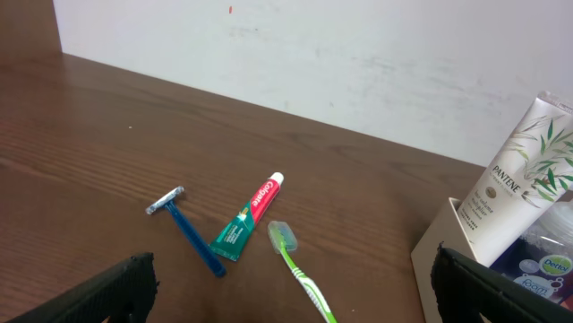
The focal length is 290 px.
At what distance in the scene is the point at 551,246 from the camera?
25.5cm

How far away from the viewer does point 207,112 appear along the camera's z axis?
547 mm

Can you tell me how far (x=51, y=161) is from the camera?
348mm

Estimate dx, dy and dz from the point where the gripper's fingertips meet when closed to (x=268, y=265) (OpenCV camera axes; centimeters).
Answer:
(-2.0, 7.0, 19.8)

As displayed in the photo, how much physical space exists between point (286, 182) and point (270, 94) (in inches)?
10.09

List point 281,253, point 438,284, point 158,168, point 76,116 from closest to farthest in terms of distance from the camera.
1. point 438,284
2. point 281,253
3. point 158,168
4. point 76,116

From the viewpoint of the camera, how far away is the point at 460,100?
1.824 feet

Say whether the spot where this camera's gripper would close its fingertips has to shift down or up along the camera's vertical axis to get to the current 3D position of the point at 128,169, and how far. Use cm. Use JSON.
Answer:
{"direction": "up", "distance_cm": 2.4}

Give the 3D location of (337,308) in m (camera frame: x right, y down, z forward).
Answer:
(0.046, 0.136, 0.270)

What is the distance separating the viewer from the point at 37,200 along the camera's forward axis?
0.974ft

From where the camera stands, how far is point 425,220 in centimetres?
41.5

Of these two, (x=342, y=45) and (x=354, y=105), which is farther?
(x=354, y=105)

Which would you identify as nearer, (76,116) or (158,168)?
(158,168)

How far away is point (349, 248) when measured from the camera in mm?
337

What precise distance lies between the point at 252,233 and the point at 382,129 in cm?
40.0

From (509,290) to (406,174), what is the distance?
18.84 inches

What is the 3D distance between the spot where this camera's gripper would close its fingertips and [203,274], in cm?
20.2

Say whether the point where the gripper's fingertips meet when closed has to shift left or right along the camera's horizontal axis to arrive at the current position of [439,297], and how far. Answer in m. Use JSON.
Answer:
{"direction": "right", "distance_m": 0.043}

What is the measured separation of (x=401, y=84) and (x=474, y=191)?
0.34m

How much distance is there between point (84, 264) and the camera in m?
0.25

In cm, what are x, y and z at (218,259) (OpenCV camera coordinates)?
(-6.8, 9.6, 28.4)

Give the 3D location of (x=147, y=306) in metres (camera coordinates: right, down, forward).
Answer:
(-0.044, 0.045, 0.089)

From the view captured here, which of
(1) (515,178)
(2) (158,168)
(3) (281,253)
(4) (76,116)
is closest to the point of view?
(1) (515,178)

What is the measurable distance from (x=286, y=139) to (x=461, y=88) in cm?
34.4

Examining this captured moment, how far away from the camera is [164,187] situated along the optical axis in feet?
1.16

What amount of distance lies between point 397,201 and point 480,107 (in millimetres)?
289
